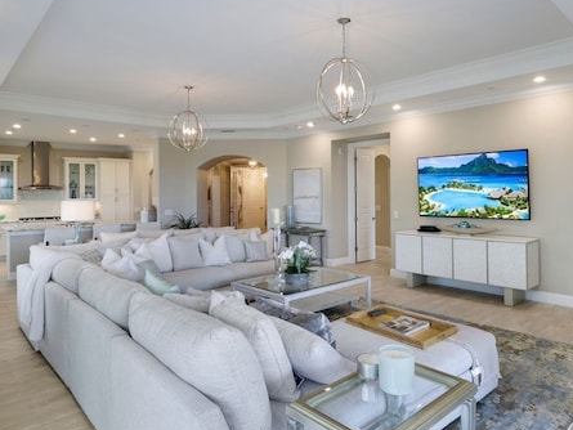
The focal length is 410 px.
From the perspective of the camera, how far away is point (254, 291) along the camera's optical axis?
4.30 m

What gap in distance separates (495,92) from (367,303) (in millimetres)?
3117

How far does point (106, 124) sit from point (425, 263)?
5749 mm

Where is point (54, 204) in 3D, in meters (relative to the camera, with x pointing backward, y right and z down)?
(-10.27, -5.59, -0.28)

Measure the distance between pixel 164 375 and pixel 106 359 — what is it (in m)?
0.68

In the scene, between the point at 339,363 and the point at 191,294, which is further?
the point at 191,294

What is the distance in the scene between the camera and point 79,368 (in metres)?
2.75

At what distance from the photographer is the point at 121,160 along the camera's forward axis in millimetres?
10853

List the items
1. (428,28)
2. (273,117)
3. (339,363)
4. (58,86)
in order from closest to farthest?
(339,363), (428,28), (58,86), (273,117)

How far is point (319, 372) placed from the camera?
6.23 ft

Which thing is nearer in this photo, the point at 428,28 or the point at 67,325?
the point at 67,325

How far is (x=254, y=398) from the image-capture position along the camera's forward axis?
1633 millimetres

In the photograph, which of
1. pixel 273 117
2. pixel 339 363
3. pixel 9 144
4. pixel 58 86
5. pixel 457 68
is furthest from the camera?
pixel 9 144

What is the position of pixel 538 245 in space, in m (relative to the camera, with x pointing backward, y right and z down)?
(-4.96, 3.14, 0.37)

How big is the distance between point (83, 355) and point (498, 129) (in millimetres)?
5224

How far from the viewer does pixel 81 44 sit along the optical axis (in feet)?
13.2

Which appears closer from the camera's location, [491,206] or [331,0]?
[331,0]

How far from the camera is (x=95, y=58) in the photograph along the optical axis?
4.45m

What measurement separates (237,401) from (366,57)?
386cm

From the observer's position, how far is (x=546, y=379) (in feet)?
9.87

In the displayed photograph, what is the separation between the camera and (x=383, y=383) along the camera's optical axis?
63.6 inches

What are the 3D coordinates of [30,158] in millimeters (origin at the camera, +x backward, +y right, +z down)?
(-9923, -5985, -1332)

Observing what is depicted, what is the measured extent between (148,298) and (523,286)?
432 cm
